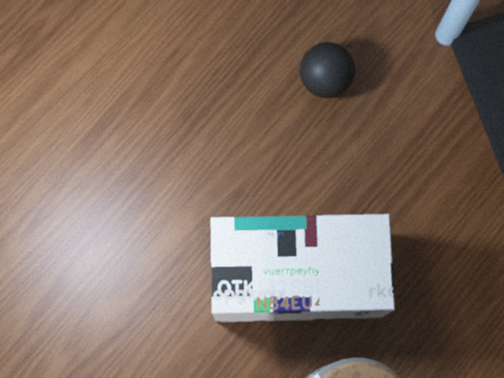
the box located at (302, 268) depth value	62.6 cm
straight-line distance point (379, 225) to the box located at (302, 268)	6.1 cm
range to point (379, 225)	63.3 cm
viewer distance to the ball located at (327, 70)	69.1 cm
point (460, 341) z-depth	68.9 cm
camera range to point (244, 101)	72.8 cm
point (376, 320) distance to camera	69.1 cm
